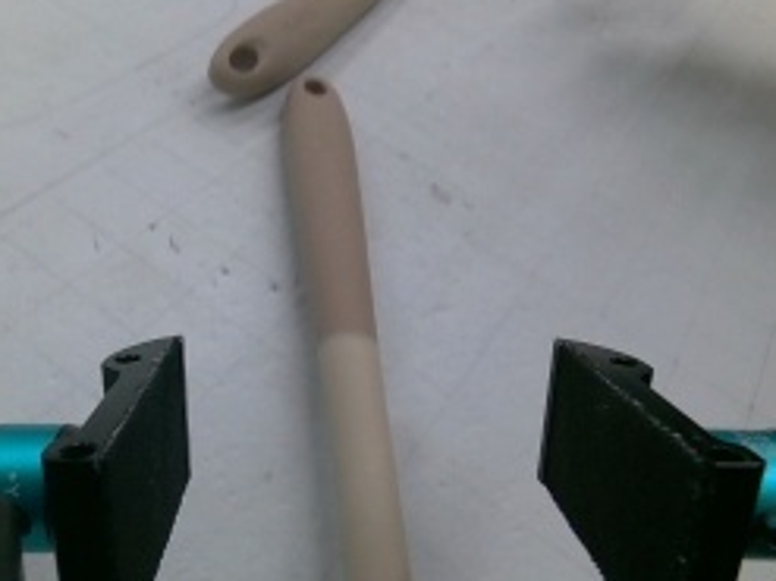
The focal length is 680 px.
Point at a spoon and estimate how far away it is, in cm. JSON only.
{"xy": [350, 372], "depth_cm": 16.2}
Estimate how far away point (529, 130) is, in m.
0.26
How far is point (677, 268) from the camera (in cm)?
22.8
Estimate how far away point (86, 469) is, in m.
0.07
